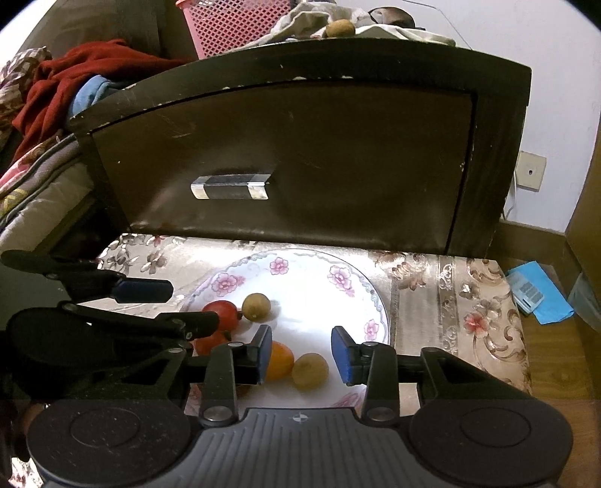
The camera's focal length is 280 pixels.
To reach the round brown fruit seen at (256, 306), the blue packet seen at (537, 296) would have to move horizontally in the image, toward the left.
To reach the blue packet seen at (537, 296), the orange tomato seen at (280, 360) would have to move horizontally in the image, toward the right.
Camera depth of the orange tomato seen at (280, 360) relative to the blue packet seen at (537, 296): closer.
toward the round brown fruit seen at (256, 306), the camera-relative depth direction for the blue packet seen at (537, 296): closer
